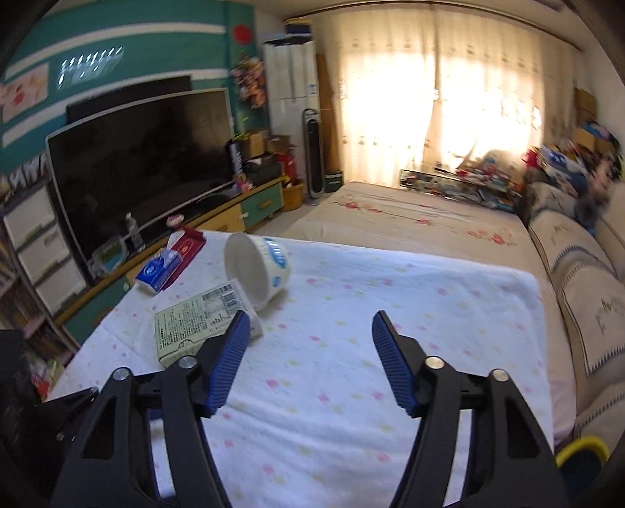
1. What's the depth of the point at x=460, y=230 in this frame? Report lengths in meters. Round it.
approximately 1.44 meters
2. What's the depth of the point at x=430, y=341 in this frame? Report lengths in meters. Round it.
approximately 0.22 meters
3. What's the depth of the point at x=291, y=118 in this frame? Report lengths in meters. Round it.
approximately 2.12 meters
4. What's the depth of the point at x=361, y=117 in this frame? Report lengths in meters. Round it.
approximately 2.29 meters
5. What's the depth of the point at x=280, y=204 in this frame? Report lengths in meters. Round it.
approximately 2.15 meters
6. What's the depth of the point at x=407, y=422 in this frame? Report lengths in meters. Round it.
approximately 0.16 meters
